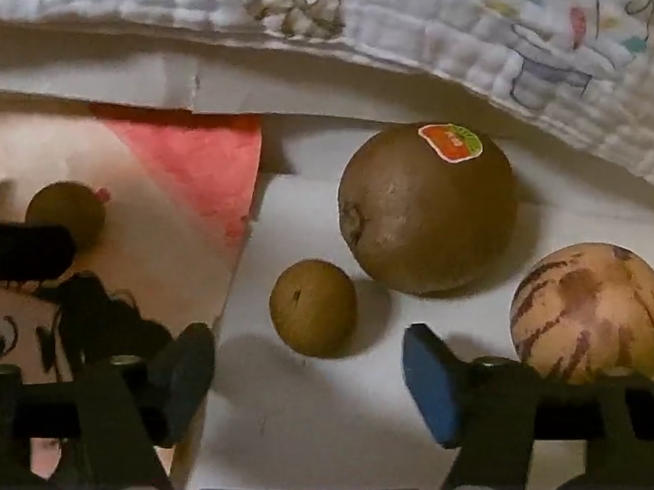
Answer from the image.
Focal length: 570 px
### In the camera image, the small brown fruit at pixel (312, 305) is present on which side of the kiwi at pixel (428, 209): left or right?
Left

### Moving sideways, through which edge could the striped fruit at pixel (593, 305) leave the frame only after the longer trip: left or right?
Left

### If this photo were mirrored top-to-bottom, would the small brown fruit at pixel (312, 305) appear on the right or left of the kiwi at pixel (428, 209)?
Left

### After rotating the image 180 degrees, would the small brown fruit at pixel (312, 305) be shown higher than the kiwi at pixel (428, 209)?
Yes

